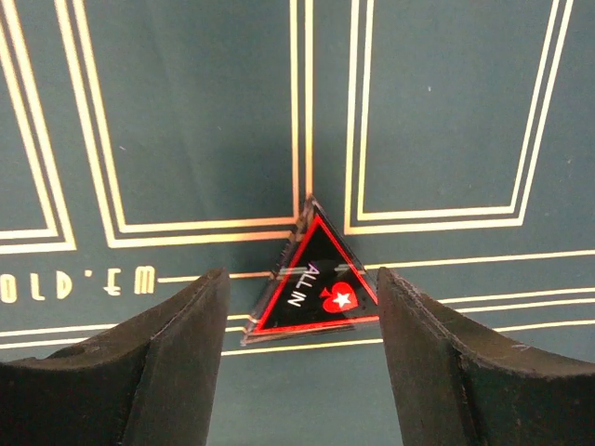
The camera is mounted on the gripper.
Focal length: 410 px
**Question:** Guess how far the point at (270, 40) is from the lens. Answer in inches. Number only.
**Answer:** 5.3

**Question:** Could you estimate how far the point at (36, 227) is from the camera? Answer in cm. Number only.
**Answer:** 15.0

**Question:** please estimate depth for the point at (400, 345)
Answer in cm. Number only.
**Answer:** 11.4

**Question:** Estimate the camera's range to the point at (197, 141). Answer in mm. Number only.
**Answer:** 144

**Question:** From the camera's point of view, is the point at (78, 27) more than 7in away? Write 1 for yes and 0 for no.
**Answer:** 0

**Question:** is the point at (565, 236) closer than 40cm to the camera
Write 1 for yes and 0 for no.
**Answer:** 1

